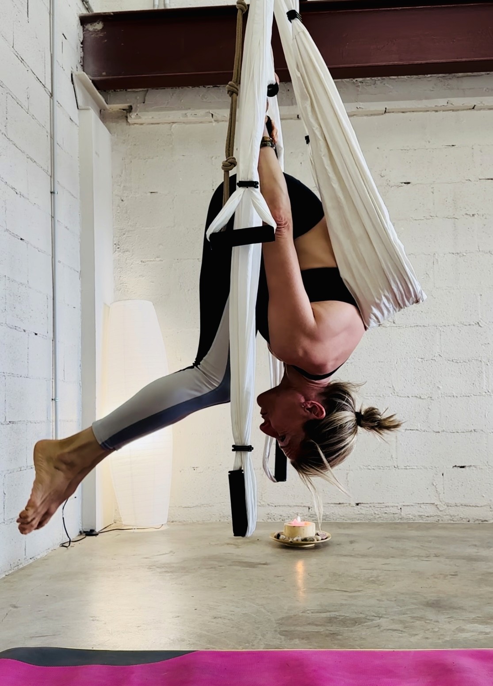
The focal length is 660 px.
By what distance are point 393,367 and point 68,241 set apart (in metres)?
1.82

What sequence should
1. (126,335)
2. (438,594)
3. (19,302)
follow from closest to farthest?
(438,594)
(19,302)
(126,335)

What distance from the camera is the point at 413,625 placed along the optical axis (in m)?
1.80

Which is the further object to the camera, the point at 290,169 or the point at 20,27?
the point at 290,169

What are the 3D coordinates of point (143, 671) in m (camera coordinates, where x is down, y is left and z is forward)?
(0.71, 0.22, 1.42)

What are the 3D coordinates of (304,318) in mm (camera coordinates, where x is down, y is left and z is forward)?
(-56, -131, 1483)

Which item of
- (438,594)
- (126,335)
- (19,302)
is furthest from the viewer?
(126,335)

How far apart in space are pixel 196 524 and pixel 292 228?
7.75 ft

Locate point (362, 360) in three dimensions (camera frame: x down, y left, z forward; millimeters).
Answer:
(96, -636, 3613)

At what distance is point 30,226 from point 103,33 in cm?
137

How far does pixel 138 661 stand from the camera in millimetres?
1495

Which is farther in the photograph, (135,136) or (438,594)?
(135,136)

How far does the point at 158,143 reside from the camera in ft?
12.4

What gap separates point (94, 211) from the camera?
3416 millimetres

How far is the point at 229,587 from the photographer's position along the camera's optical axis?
223 cm

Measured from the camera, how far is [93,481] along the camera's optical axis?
3.26 m

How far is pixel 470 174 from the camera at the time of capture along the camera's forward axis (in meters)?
3.66

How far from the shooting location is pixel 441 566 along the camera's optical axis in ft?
8.20

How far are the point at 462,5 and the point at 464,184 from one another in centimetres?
90

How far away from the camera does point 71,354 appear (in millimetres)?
3189

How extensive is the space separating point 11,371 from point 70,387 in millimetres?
655

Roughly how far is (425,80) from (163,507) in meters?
2.72
